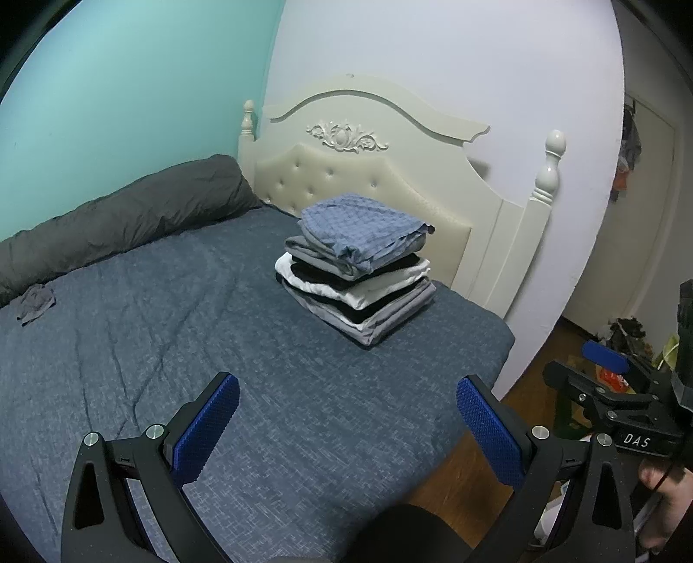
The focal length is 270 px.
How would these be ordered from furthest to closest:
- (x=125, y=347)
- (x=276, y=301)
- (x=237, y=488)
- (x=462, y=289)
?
(x=462, y=289) → (x=276, y=301) → (x=125, y=347) → (x=237, y=488)

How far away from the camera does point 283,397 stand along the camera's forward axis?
44.7 cm

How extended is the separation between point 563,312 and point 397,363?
2105 mm

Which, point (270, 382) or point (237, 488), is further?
point (270, 382)

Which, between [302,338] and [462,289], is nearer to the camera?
[302,338]

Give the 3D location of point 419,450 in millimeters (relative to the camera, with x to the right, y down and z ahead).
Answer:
(118, 253, 373)

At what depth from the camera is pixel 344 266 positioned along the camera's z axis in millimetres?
453

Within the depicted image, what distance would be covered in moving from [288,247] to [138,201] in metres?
0.744

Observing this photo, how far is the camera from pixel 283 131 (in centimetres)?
99.6

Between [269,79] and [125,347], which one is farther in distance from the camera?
[269,79]

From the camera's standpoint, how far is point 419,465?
35.5 centimetres

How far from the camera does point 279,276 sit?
776 mm

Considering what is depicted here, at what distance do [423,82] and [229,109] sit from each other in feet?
3.220

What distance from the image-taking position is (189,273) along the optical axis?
723mm

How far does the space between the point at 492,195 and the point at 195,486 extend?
0.896 metres

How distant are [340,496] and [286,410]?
17.9cm

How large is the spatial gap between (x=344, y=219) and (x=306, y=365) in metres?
0.303

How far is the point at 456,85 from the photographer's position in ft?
1.913

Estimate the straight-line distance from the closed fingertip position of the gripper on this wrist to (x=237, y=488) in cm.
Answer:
33.0

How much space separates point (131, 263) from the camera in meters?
0.702

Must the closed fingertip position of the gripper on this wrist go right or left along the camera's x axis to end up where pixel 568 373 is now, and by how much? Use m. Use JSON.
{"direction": "right", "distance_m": 0.139}

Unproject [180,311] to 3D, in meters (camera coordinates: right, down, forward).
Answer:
(-0.423, 0.041, 0.581)

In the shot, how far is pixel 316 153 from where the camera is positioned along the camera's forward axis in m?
0.920

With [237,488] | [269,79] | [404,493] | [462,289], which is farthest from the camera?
[269,79]

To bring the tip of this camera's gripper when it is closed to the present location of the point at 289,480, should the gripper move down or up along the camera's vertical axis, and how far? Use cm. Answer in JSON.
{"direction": "down", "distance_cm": 23.3}

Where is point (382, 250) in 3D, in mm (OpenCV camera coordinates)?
(62, -79, 464)

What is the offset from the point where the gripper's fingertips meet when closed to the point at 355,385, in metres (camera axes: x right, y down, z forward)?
(0.016, 0.134, 0.351)
